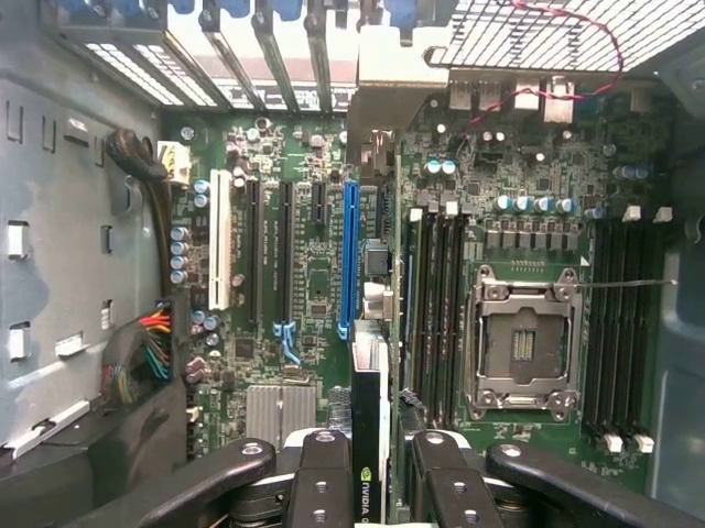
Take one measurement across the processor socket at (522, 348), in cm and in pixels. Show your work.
Actual size ≈ 8.4 cm
Edges: (520, 408), (525, 281)
Apparent size = √((525 − 520)² + (408 − 281)²) = 127 px
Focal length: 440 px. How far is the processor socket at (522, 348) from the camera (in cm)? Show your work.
Distance from the camera = focal length × actual size ÷ apparent size = 440 × 8.4 ÷ 127 = 29.1 cm
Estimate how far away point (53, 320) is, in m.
0.180
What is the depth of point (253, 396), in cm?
27.9
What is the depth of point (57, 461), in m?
0.158
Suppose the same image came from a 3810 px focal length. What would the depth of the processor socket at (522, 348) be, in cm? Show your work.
Distance from the camera = focal length × actual size ÷ apparent size = 3810 × 8.4 ÷ 127 = 252.0 cm
